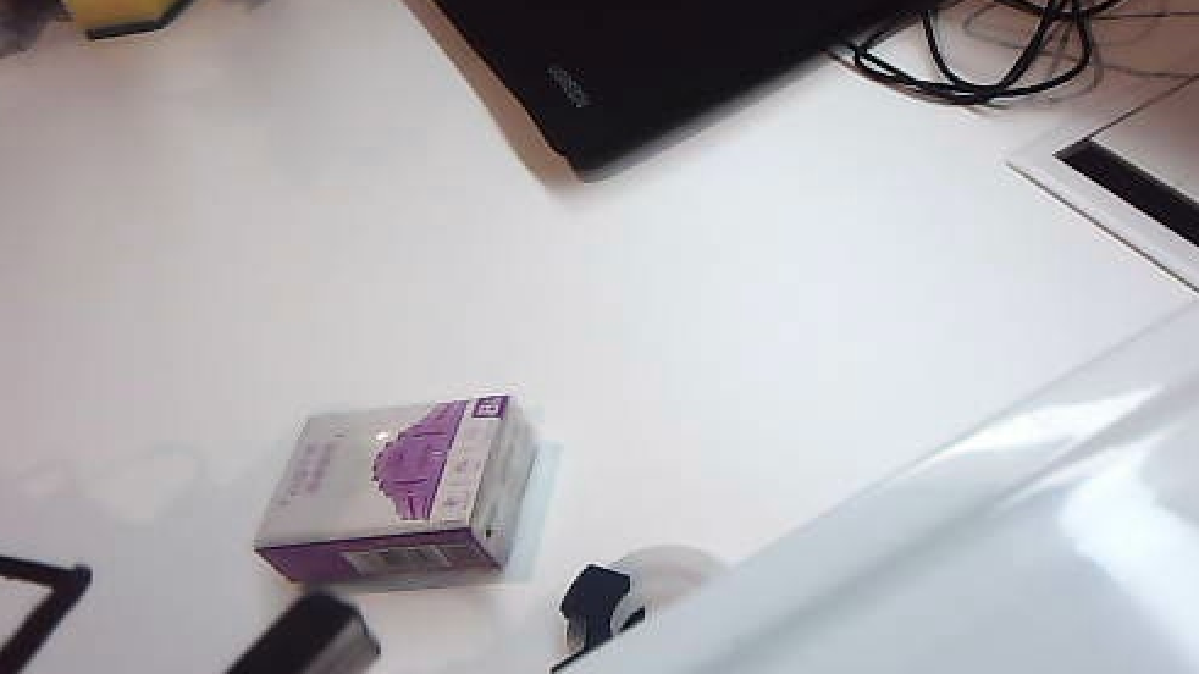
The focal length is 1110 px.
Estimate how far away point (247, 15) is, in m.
0.731
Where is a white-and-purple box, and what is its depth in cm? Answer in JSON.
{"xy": [404, 489], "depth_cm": 34.7}
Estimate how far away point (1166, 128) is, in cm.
42.0
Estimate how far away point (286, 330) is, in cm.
47.3
